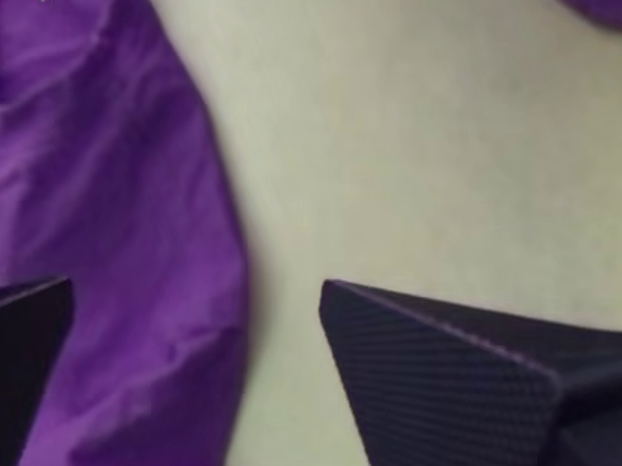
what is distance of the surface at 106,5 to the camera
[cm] 18.1
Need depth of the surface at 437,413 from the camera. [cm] 7.0
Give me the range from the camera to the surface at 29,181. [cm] 18.1
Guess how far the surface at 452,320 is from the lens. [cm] 7.0
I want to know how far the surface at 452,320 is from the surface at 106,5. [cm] 18.1
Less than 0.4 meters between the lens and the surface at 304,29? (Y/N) Y.
